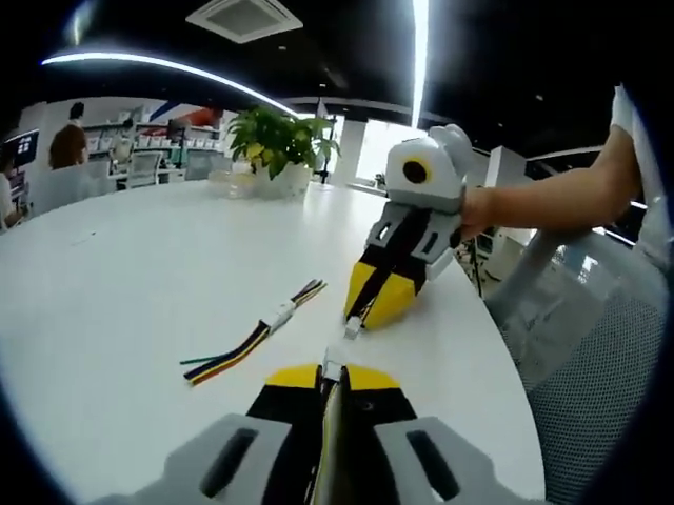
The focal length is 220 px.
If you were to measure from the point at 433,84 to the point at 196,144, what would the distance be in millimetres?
5379

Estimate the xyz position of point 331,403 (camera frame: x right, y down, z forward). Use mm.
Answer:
(-2, 78, 105)

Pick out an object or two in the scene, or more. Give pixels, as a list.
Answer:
- white table (126, 274)

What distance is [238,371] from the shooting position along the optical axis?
110 millimetres

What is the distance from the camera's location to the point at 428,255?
6.82 inches

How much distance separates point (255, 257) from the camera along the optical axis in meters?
0.256

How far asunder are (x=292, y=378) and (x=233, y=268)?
165 mm

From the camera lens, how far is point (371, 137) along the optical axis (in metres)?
4.839

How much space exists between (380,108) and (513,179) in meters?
3.402

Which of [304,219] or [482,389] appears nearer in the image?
[482,389]

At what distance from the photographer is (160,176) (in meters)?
2.146

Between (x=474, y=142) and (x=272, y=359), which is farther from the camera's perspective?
(x=474, y=142)

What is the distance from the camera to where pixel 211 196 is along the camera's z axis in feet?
1.960

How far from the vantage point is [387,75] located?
2786mm

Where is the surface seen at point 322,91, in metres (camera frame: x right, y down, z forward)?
(-0.270, -3.781, 3.873)

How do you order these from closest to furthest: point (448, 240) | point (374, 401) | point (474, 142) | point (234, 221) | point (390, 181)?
point (374, 401) < point (448, 240) < point (390, 181) < point (234, 221) < point (474, 142)

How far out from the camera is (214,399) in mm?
87

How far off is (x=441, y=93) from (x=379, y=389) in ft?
14.567
